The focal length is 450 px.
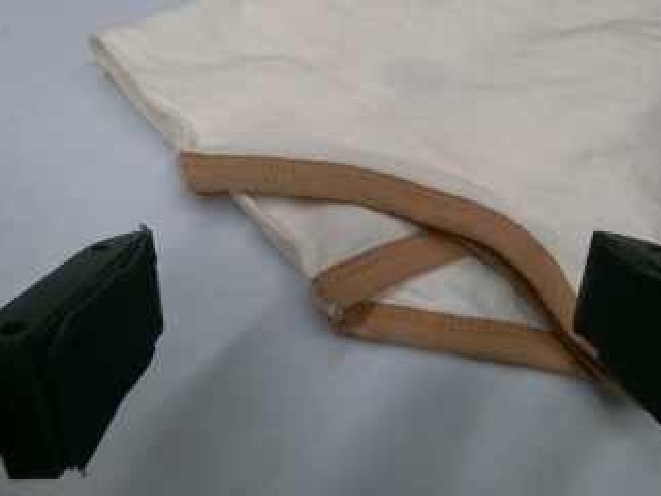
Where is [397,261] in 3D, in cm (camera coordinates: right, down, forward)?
(1.9, 0.4, 12.7)

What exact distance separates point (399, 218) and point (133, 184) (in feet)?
0.268

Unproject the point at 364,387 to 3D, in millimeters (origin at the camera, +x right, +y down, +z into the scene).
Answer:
(9, 36, 114)

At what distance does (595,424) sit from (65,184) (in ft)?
0.535

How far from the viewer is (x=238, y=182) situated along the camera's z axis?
0.425 ft

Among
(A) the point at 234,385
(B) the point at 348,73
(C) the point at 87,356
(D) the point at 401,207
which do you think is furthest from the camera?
(B) the point at 348,73

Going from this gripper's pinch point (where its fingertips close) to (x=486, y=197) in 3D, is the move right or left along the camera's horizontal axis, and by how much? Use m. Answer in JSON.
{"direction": "right", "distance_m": 0.038}

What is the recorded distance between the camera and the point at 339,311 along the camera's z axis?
0.113 metres

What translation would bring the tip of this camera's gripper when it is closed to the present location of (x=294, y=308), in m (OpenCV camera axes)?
(-0.021, 0.014, 0.011)

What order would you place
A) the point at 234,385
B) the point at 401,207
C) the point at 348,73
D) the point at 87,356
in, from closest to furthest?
the point at 87,356 < the point at 234,385 < the point at 401,207 < the point at 348,73

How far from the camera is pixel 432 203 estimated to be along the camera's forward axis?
13.3cm

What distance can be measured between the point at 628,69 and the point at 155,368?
200 millimetres

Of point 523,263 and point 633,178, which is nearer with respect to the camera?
point 523,263

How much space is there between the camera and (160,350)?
0.378 ft

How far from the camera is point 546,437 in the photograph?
111 mm

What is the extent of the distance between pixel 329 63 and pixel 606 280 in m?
0.121

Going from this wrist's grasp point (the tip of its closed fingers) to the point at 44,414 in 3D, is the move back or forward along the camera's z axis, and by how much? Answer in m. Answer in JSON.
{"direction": "back", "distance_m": 0.053}

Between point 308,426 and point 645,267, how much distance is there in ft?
0.260

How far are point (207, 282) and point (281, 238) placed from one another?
2.4cm

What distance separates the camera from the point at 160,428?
4.21 inches

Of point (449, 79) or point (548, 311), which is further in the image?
point (449, 79)

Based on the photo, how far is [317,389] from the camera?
0.372 feet

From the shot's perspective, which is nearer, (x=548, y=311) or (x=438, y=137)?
(x=548, y=311)

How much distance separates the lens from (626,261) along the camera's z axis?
0.078 meters

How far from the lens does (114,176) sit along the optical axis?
138 millimetres

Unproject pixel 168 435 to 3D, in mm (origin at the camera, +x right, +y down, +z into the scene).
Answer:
(-38, 44, 106)

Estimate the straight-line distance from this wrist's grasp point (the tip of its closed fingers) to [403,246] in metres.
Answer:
0.022
